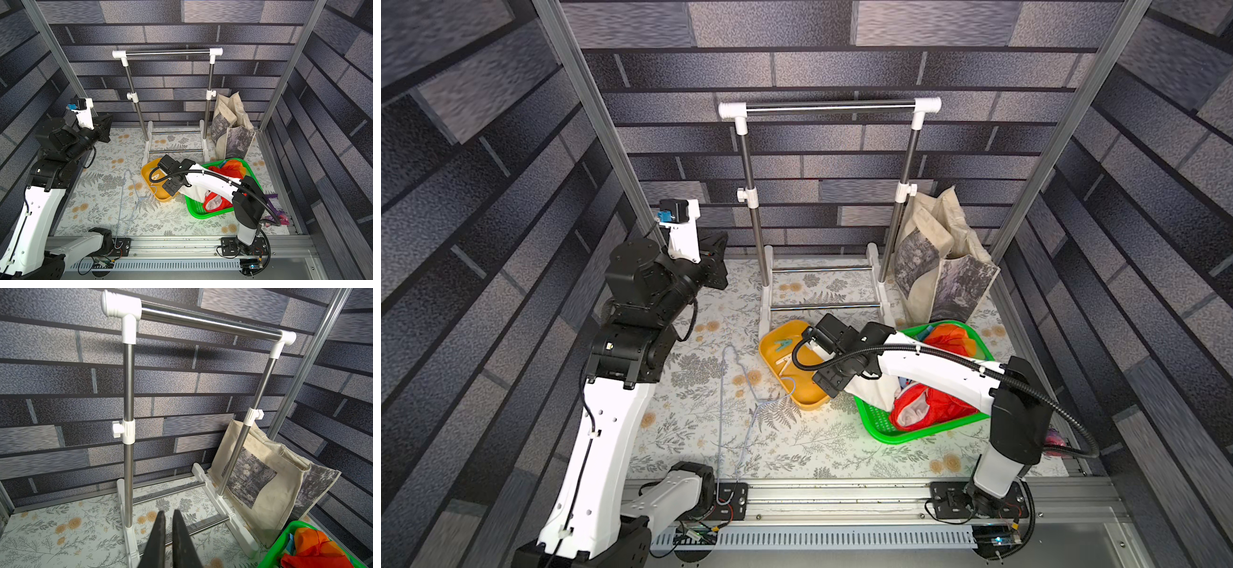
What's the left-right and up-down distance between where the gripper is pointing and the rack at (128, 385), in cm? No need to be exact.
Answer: left 7, up 2
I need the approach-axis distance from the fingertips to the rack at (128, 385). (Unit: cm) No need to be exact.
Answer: 22
